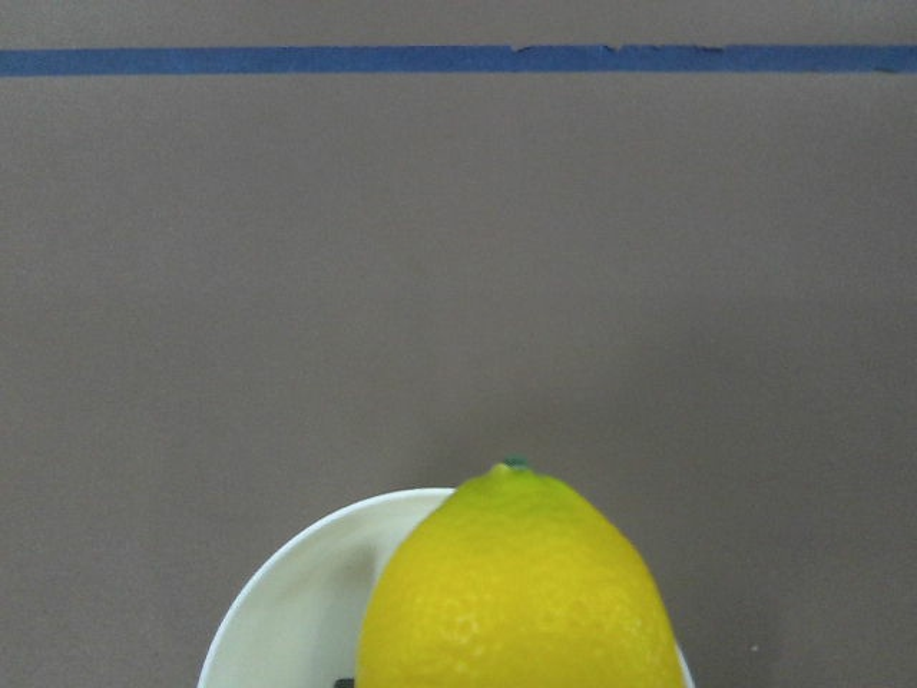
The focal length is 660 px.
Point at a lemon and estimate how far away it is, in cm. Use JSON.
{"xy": [513, 588], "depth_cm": 12.9}
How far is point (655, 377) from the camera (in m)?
0.208
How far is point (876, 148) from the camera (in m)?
0.213
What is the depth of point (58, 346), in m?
0.221
